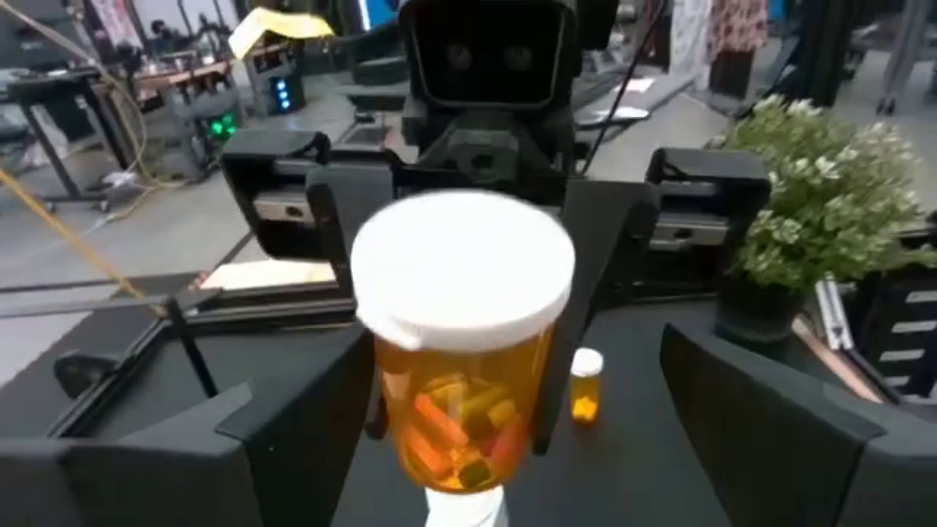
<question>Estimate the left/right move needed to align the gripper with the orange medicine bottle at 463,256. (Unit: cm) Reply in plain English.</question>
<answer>I'd say 1.2 cm left.</answer>
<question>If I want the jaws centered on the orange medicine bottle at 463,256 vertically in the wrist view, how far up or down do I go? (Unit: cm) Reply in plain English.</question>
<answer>Approximately 2.6 cm up.</answer>
